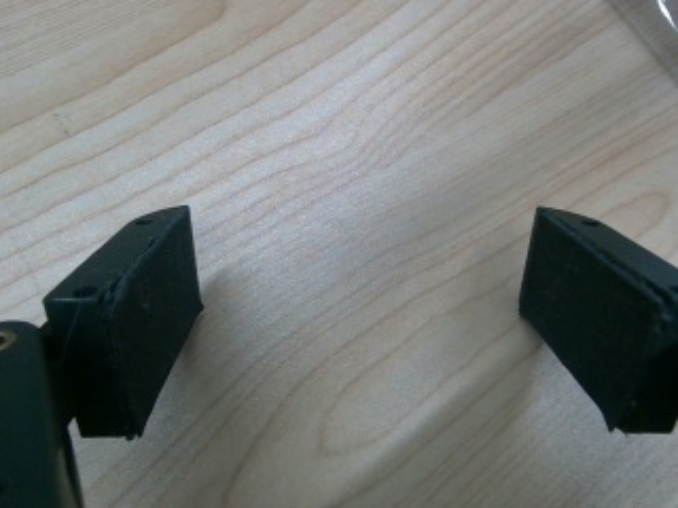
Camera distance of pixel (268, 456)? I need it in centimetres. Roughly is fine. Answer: 9 centimetres
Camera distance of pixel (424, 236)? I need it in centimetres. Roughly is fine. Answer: 11 centimetres
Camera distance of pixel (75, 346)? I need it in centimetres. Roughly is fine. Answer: 6 centimetres
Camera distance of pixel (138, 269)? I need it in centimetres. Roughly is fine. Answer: 7 centimetres
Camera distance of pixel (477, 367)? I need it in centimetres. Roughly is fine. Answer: 10 centimetres
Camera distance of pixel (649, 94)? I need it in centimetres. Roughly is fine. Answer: 13 centimetres
